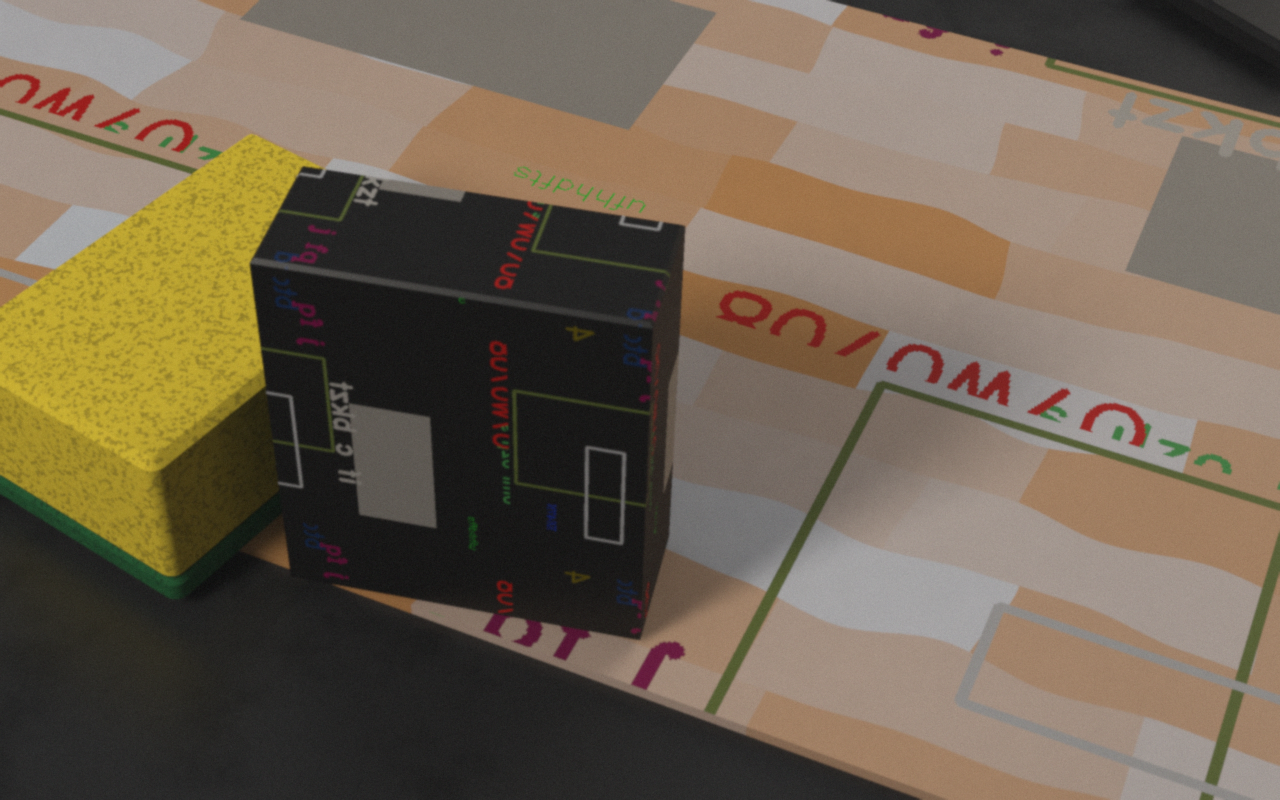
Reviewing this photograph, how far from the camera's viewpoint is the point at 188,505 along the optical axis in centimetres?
41.5

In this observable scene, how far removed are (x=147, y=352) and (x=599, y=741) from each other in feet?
0.391

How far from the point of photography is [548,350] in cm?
37.4

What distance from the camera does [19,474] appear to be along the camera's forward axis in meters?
0.436

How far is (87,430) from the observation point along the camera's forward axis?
408mm

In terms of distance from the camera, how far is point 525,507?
0.403m

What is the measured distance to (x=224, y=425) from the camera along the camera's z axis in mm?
414

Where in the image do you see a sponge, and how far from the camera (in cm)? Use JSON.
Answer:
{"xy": [151, 380], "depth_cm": 41.7}

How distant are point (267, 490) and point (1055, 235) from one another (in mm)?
208

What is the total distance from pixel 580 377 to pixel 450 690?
3.08 inches

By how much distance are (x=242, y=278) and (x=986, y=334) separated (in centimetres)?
17.3

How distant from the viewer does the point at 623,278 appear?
0.374 metres

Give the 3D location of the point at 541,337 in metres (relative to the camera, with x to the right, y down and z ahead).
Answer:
(-0.017, -0.011, 0.372)

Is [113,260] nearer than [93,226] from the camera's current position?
Yes

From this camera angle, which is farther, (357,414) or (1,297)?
(1,297)

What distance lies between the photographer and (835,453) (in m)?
0.464

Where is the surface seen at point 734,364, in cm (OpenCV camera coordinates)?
(2.2, -0.8, 48.4)

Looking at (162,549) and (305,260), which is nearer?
(305,260)
